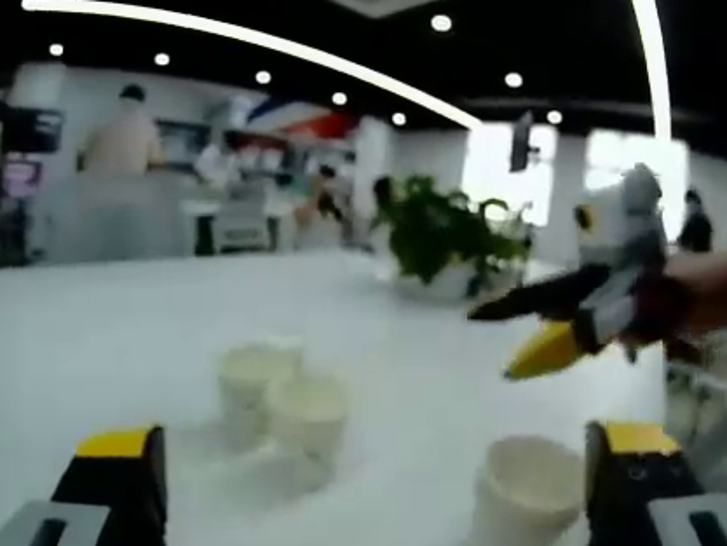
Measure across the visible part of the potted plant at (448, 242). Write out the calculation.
Physical size ≈ 36.0 cm
Endpoints: (378, 219), (515, 264)
Size in pixels = sqrt((515 - 378)^2 + (264 - 219)^2) = 144 px
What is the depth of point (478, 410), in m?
0.429
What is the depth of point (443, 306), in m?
0.882
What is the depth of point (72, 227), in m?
0.801
